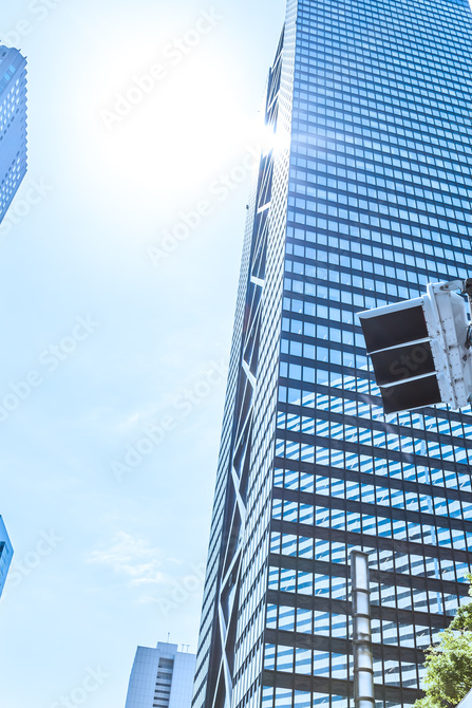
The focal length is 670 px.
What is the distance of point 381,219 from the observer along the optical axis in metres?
78.7

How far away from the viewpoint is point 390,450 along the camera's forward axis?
59830 mm

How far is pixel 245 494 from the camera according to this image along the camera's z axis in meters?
70.3

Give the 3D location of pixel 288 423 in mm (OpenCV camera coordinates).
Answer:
(4645, 6076, 58387)

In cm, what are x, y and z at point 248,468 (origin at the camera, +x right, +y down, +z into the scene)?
(138, 1225, 7100)

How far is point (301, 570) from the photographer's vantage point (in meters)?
50.2

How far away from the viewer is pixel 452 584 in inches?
2069

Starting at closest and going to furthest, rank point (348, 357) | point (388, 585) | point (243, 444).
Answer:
1. point (388, 585)
2. point (348, 357)
3. point (243, 444)

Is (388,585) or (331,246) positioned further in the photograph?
(331,246)

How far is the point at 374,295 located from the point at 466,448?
1851cm

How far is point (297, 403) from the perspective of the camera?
60059 mm

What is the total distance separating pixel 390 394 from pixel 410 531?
176ft

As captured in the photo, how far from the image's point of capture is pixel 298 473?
2175 inches

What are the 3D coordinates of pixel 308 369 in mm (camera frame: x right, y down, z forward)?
(6836, 1485, 62731)

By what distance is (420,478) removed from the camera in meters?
58.9

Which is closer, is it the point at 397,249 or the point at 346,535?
the point at 346,535

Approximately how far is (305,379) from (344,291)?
1275 cm

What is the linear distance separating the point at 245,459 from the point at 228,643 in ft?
64.7

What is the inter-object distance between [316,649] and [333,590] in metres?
4.82

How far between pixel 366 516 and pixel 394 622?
352 inches

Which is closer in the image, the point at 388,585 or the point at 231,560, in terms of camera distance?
the point at 388,585

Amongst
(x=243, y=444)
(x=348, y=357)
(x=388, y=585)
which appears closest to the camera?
(x=388, y=585)

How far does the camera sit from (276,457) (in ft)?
184
